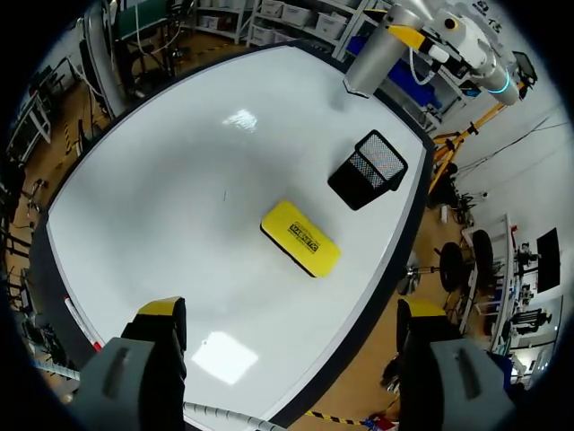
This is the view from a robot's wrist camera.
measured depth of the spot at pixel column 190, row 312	20.0 cm
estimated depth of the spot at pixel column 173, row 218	22.8 cm
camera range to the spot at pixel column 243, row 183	27.1 cm
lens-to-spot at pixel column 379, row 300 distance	27.7 cm
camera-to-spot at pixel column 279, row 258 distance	25.4 cm
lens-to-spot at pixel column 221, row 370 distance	18.4 cm
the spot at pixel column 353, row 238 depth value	29.4 cm
